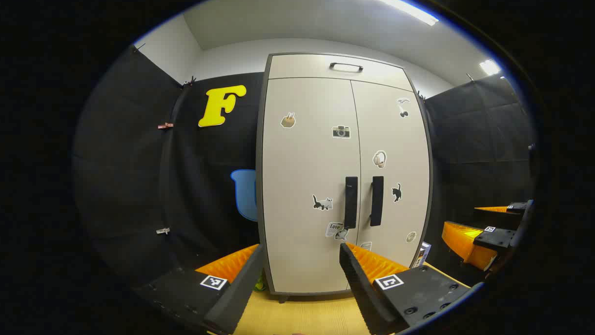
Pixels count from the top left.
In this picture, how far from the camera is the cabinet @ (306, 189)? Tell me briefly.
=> The depth is 38.6 cm.
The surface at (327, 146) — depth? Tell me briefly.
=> It's roughly 38.9 cm from the lens.
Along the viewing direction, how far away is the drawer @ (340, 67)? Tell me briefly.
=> About 40.5 cm from the camera.
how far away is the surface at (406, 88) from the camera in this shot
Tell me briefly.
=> The camera is 38.7 cm from the surface at (406, 88).
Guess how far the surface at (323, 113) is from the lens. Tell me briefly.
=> Its depth is about 39.5 cm.
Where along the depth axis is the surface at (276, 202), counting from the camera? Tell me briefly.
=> I'd estimate 38.7 cm.
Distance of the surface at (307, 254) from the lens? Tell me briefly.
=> Roughly 38.0 cm.
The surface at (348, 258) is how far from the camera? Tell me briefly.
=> Around 10.9 cm.
